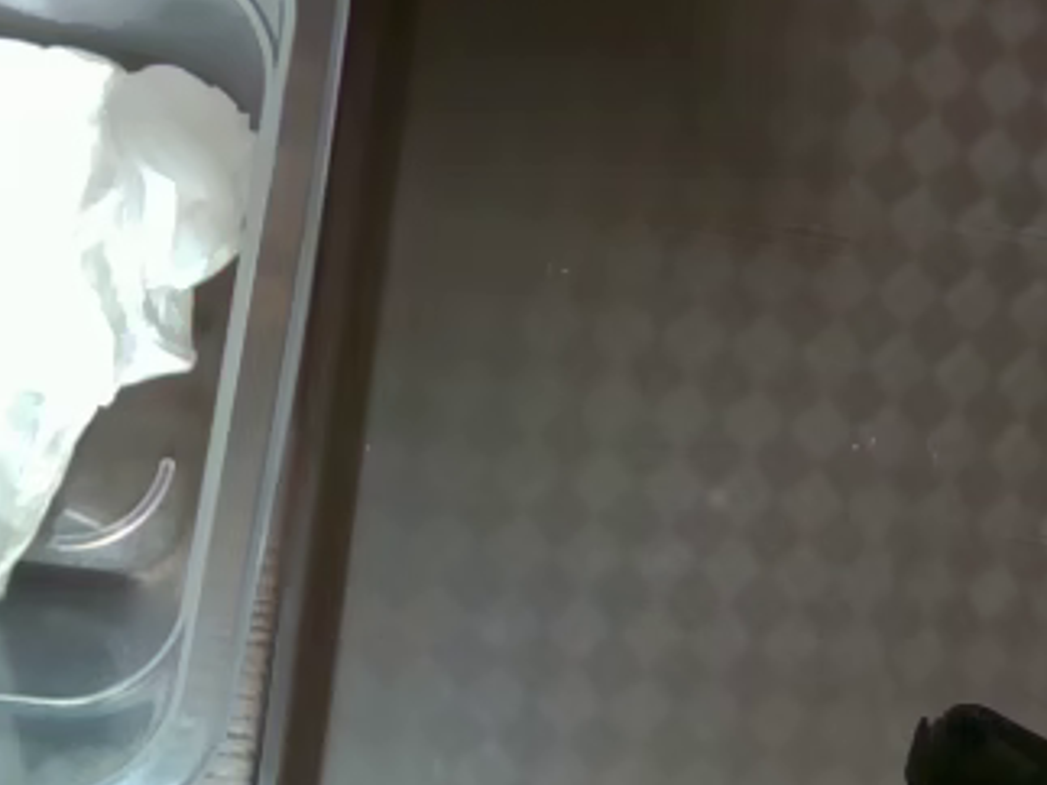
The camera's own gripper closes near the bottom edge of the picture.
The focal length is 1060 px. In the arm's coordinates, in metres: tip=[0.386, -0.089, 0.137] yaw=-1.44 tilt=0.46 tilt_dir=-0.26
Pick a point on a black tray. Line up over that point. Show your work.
Black tray: pixel (899, 167)
Where the gripper would land: (321, 524)
Gap right in the picture ≈ 0.137 m
Gap up in the picture ≈ 0.083 m
Picture right, in the arm's axes = (cos(yaw), sin(yaw)) = (cos(-1.44), sin(-1.44)) = (0.130, -0.991)
Picture up, in the arm's axes = (-sin(yaw), cos(yaw)) = (0.991, 0.130)
Move = gap right · picture right + gap up · picture up = 0.137 · (0.130, -0.991) + 0.083 · (0.991, 0.130) = (0.100, -0.125) m
New position = tip + move = (0.386, -0.089) + (0.100, -0.125) = (0.486, -0.214) m
Length of the move = √(0.100² + (-0.125)²) = 0.160 m
Lined up already (within 0.02 m)? 0.160 ≥ 0.02, so no
